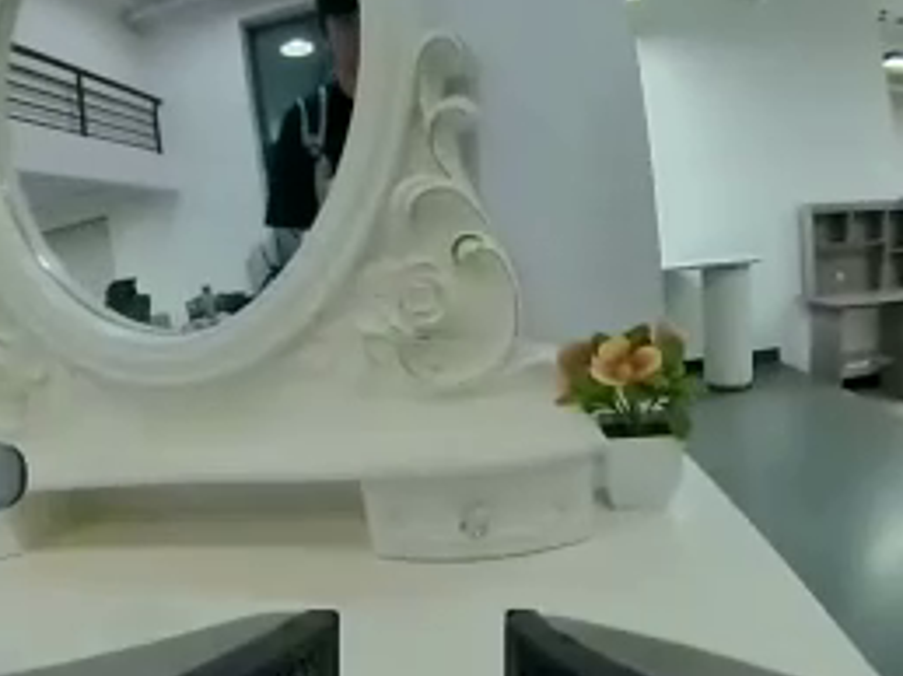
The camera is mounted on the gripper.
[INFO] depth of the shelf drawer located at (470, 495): 36.4 centimetres
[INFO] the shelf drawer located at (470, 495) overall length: 17.2 centimetres
